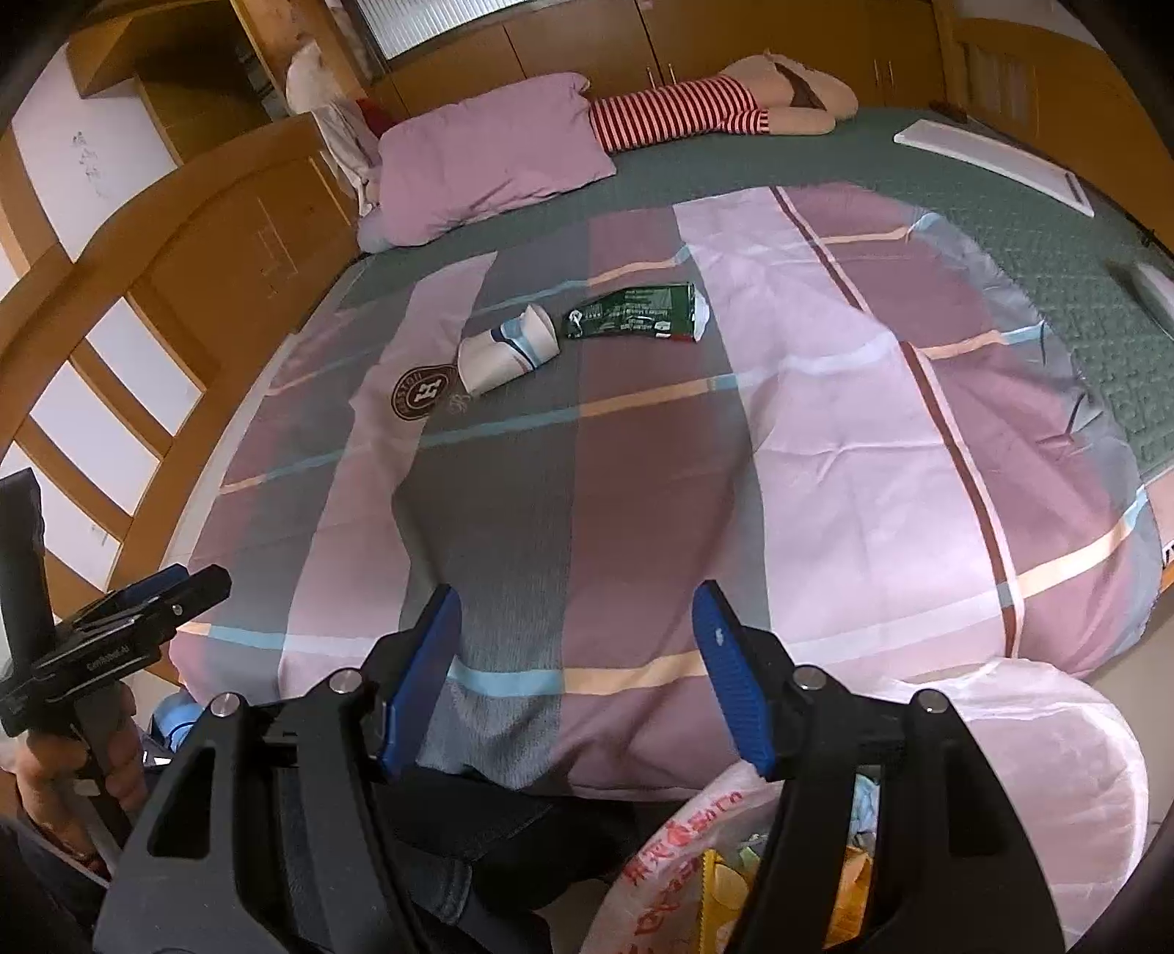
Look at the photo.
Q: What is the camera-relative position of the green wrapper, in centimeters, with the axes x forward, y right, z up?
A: 36.6, 6.1, 14.3
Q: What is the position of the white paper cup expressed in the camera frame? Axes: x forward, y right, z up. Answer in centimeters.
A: 37.4, -5.1, 11.5
